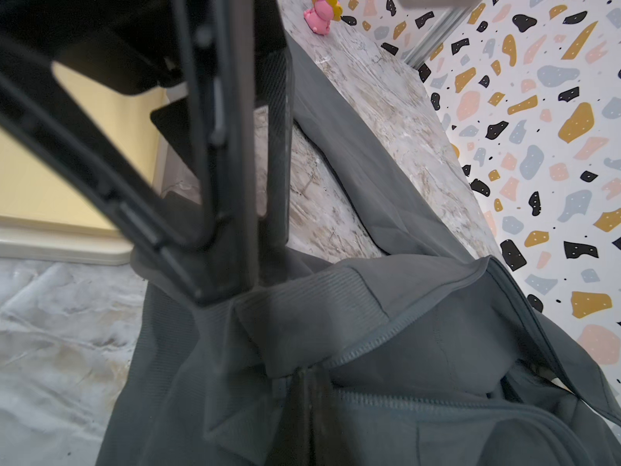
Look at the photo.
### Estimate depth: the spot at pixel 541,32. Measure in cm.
51.0 centimetres

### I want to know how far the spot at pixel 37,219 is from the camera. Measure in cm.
12.2 centimetres

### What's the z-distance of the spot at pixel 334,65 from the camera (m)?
0.435 metres

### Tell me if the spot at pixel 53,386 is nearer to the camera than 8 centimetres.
no

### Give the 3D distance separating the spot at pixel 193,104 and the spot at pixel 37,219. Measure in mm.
132 millimetres

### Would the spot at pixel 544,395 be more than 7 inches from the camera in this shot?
yes

